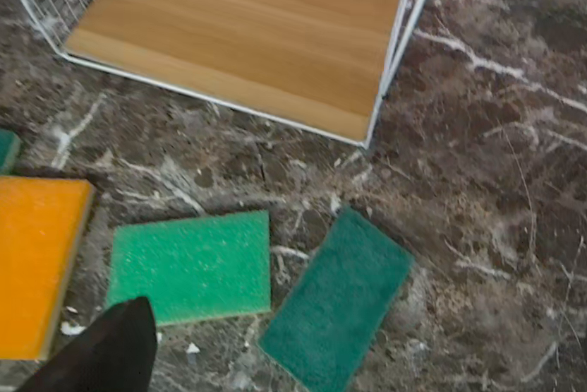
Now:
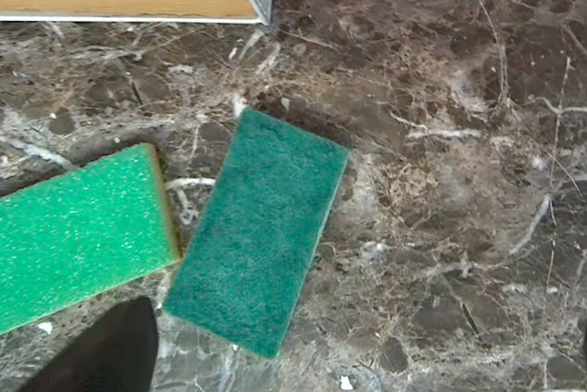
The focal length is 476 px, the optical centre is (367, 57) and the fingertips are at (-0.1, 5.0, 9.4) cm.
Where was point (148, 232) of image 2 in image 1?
[258, 280]
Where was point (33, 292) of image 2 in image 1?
[165, 301]
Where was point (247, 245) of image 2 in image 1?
[329, 311]
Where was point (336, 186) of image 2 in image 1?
[399, 285]
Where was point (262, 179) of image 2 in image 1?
[348, 263]
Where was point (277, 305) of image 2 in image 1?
[344, 366]
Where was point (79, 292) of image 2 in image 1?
[199, 312]
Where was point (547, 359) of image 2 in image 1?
out of view
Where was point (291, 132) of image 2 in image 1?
[375, 233]
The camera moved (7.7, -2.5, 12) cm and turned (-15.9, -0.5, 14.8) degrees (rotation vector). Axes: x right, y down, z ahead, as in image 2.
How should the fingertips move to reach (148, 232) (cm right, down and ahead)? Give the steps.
Match in image 1: (258, 280)
Lens distortion: small
Corrected for the turn = (258, 280) rotated by (15.9, 0.5, -14.8) degrees = (311, 153)
Shift in x = 311 - 148 = 163 px
Pixels from centre = 311 - 367 = -56 px
Depth = (focal length × move right - pixels from centre × move ahead) / shift = (476 × 7.7 - (-56) × 12) / 163 = (3665.2 - (-672)) / 163 = 4337.2 / 163 = 26.6 cm
Right of the camera ≈ -12.2 cm
Down from the camera ≈ 9.1 cm
Offset = (right, down, depth) - fingertips = (-12.2, 9.1, 26.6) - (-0.1, 5.0, 9.4) = (-12.1, 4.1, 17.2) cm
Between the fingers? no
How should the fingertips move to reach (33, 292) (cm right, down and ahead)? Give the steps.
Match in image 1: (165, 301)
Lens distortion: small
Corrected for the turn = (165, 301) rotated by (15.9, 0.5, -14.8) degrees = (236, 189)
Shift in x = 236 - 33 = 203 px
Pixels from centre = 236 - 367 = -131 px
Depth = (focal length × move right - pixels from centre × move ahead) / shift = (476 × 7.7 - (-131) × 12) / 203 = (3665.2 - (-1572)) / 203 = 5237.2 / 203 = 25.8 cm
Right of the camera ≈ -18.2 cm
Down from the camera ≈ 11.9 cm
Offset = (right, down, depth) - fingertips = (-18.2, 11.9, 25.8) - (-0.1, 5.0, 9.4) = (-18.1, 6.9, 16.4) cm
Between the fingers? no
